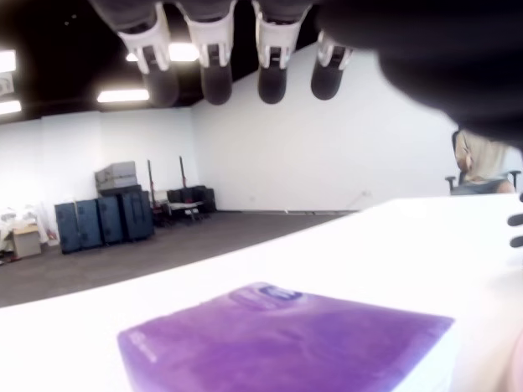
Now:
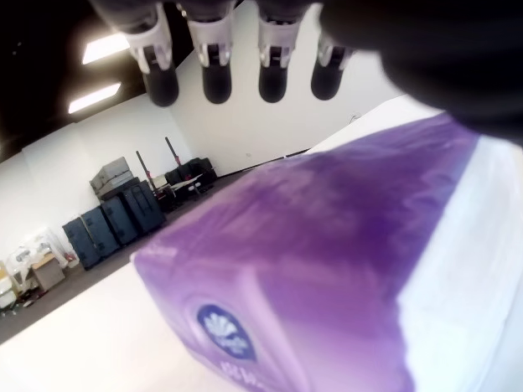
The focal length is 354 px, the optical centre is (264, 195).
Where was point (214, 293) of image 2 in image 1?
out of view
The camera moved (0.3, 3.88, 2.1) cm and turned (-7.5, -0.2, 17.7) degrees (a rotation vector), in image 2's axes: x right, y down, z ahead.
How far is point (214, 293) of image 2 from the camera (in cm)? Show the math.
Same point in image 1: out of view, so can't triangulate
Depth: about 8.0 cm
